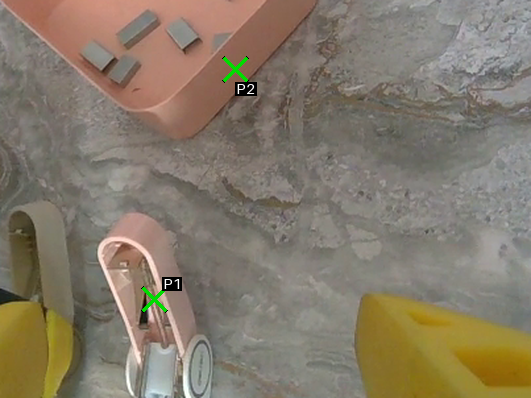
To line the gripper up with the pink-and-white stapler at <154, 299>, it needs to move 0.016 meters left.
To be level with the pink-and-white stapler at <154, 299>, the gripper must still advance 0.081 meters.
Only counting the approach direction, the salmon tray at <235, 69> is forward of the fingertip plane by 0.173 meters.
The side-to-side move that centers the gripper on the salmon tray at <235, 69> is 0.019 meters right.
